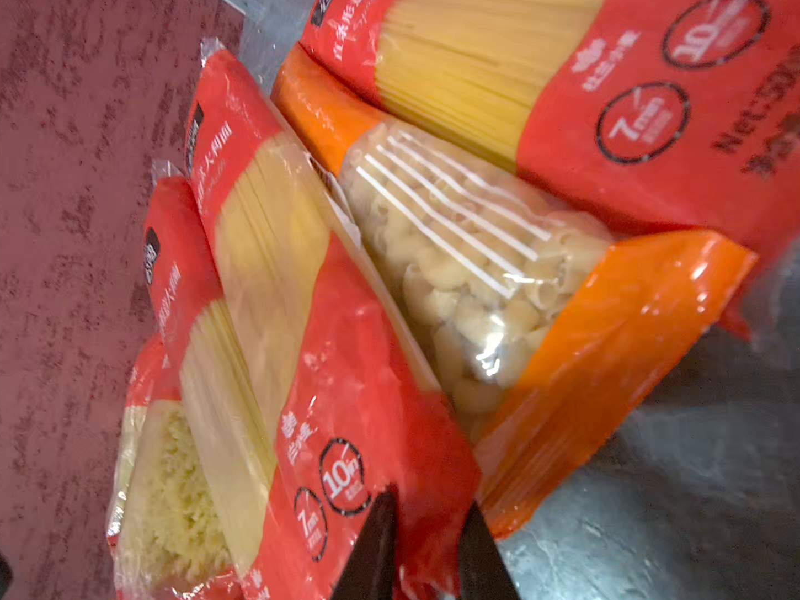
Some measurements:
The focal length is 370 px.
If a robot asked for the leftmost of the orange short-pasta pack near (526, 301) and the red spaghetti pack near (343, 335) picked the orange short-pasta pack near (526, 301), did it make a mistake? yes
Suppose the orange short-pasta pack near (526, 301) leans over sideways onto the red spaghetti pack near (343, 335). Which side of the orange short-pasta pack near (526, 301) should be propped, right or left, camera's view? left
